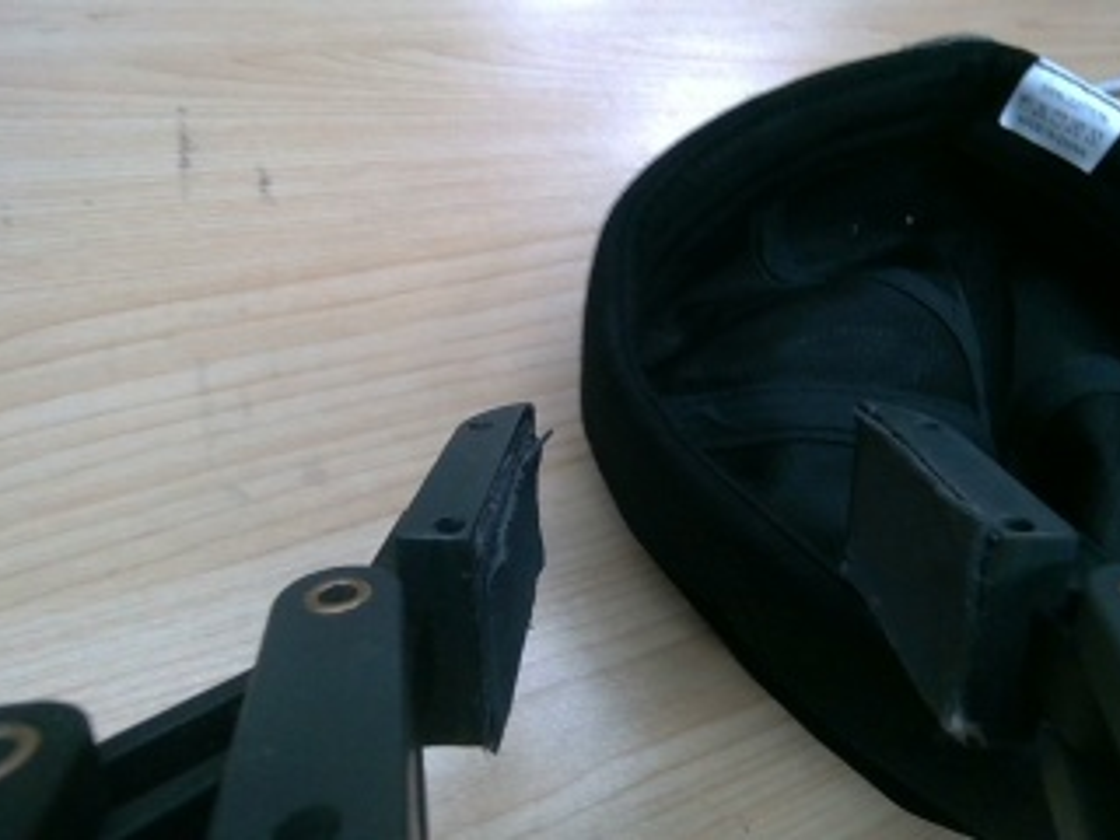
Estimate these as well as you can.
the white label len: 1.2 inches
